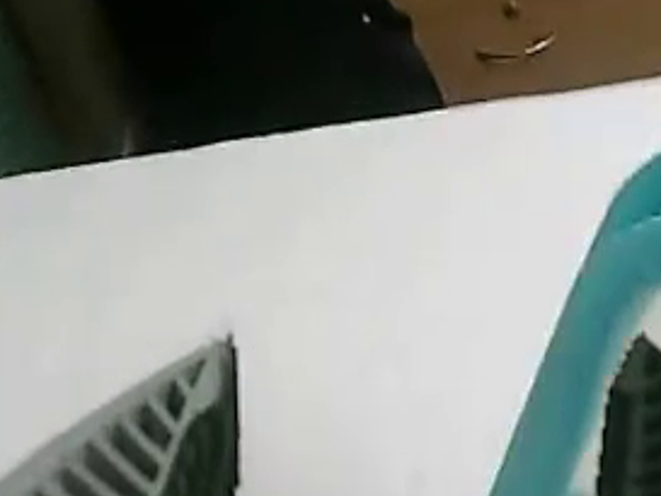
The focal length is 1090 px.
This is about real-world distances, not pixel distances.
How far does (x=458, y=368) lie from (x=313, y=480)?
0.08 m

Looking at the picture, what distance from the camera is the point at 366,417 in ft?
1.44

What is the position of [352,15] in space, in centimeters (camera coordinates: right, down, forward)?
(2.0, -21.4, 99.2)

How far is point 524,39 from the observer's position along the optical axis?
123.4 centimetres

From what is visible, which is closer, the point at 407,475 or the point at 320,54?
the point at 407,475

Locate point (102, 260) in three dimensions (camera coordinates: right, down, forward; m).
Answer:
(-0.114, 0.006, 0.545)

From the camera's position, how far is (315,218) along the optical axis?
1.768 feet

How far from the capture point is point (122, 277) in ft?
1.75

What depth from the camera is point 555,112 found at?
567 mm

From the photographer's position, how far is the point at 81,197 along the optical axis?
0.59 m

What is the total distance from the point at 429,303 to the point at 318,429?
7.9cm

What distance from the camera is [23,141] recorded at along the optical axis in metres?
1.10

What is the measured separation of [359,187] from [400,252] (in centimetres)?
5.6

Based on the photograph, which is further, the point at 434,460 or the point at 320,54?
the point at 320,54

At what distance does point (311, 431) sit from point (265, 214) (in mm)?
145

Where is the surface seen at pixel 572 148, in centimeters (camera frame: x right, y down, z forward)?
(11.9, -4.9, 54.1)

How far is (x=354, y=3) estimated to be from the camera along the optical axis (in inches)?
38.83

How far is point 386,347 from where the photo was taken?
0.46 meters

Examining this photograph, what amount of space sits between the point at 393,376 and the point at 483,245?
0.278ft

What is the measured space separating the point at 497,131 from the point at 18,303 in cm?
25.6
